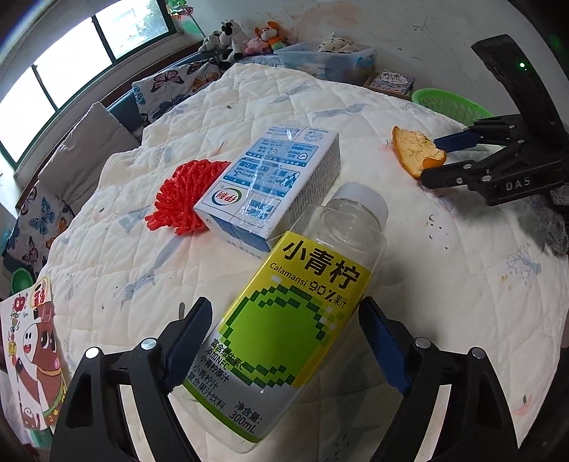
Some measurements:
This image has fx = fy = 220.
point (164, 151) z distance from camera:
10.9 inches
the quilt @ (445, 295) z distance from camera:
4.6 inches
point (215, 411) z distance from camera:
2.8 inches
